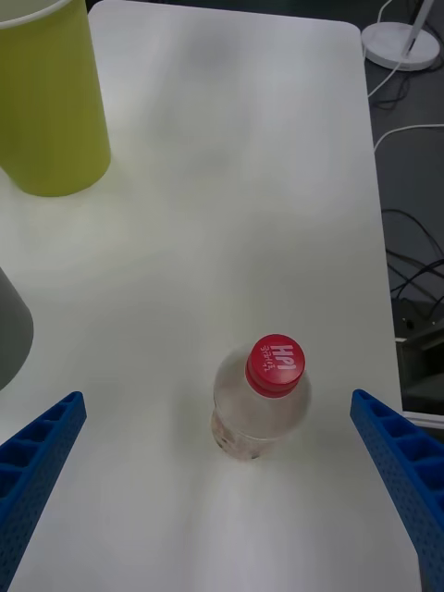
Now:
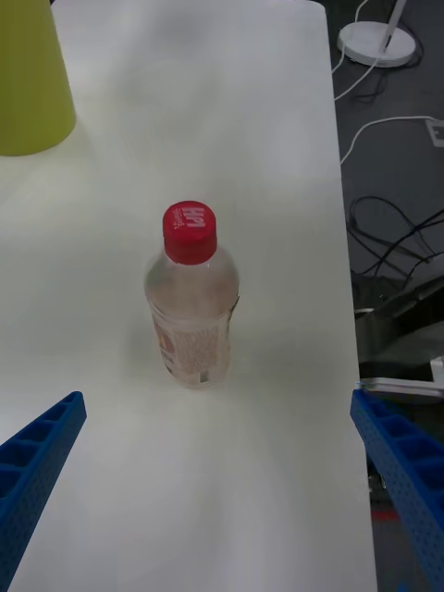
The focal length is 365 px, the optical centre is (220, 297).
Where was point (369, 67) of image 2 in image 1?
[391, 70]
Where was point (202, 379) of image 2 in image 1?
[253, 456]
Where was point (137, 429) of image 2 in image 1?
[186, 504]
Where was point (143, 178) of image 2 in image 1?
[182, 223]
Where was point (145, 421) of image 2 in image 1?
[194, 495]
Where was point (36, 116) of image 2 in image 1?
[75, 159]
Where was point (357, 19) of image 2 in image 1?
[380, 20]
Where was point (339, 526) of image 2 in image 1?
out of view
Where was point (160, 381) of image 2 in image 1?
[207, 451]
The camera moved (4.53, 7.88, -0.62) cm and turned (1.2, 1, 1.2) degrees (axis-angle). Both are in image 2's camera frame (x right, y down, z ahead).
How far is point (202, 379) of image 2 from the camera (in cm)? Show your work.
Same point in image 1: (253, 456)
Lens distortion: small
Corrected for the turn = (253, 456) rotated by (-1.2, -1, -1.2) degrees = (250, 464)
Shift in y = 464 - 379 = 85 px
Pixels from centre = 464 - 297 = 167 px
Depth = (focal length * move down - pixels from centre * move ahead) / shift = (365 * 7.88 - 167 * (-0.62)) / 85 = (2876.2 - (-103.54)) / 85 = 2979.74 / 85 = 35.1 cm
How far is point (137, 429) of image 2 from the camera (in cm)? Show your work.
Same point in image 1: (186, 504)
Lens distortion: small
Corrected for the turn = (186, 504) rotated by (-1.2, -1, -1.2) degrees = (184, 515)
Shift in y = 515 - 429 = 86 px
Pixels from centre = 515 - 297 = 218 px
Depth = (focal length * move down - pixels from centre * move ahead) / shift = (365 * 7.88 - 218 * (-0.62)) / 86 = (2876.2 - (-135.16)) / 86 = 3011.36 / 86 = 35.0 cm
